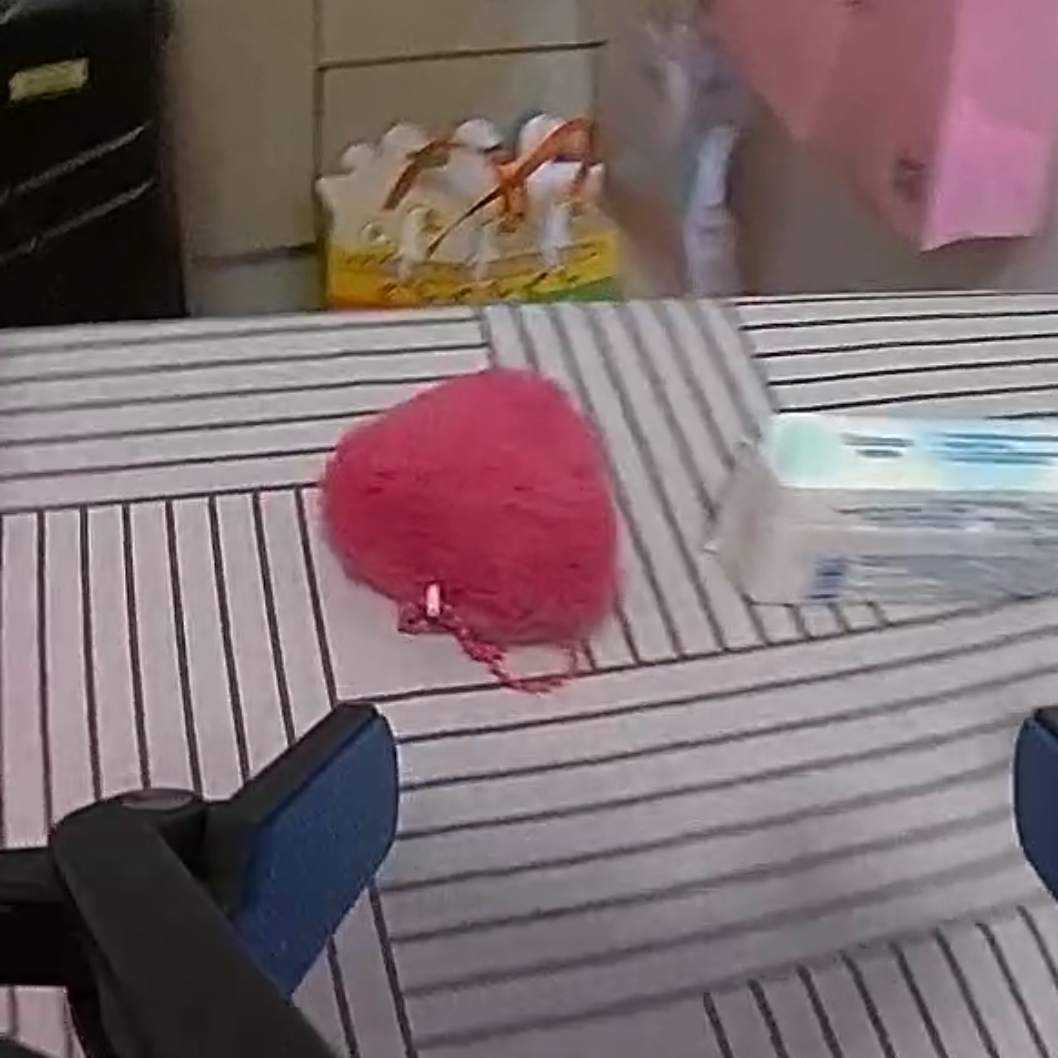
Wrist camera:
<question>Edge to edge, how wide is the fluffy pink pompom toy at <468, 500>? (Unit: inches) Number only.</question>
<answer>2.0</answer>
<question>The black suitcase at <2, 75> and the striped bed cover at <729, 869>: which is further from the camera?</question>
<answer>black suitcase</answer>
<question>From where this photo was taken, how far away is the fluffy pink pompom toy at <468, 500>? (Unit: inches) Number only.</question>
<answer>10.7</answer>
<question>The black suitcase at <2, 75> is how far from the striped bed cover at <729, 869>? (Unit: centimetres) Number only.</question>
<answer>67.9</answer>
